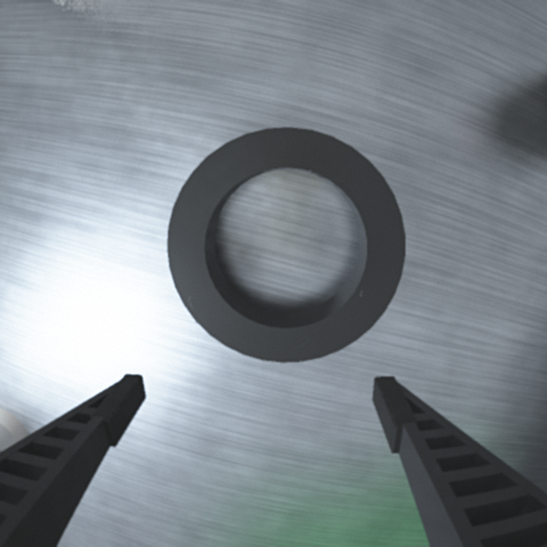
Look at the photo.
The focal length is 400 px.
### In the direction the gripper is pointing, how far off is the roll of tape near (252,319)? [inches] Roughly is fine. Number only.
3

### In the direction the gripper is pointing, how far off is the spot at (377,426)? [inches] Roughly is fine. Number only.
4

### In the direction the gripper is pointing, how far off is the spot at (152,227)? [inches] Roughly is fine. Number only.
4

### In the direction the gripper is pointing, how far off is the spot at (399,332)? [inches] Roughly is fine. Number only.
4

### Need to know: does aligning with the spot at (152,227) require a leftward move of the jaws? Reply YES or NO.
YES

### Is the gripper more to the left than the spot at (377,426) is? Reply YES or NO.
YES

